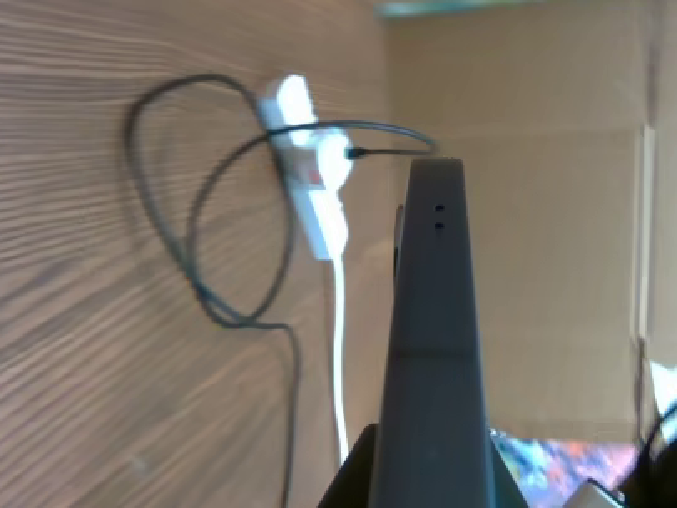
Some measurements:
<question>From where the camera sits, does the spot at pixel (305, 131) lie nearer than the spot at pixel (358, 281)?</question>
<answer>yes</answer>
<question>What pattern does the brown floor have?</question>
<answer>Streaky wood grain</answer>
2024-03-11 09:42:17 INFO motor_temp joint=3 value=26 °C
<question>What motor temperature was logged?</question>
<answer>The logged motor temperature was 26 °C.</answer>
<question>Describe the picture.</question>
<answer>A dark gripper part points over a wood-grain surface with a white power strip, a looped black cable and a white cord, next to a plain tan surface.</answer>
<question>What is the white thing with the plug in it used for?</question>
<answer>It is used to supply mains power to electrical devices.</answer>
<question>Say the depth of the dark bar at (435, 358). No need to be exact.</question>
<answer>81 millimeters</answer>
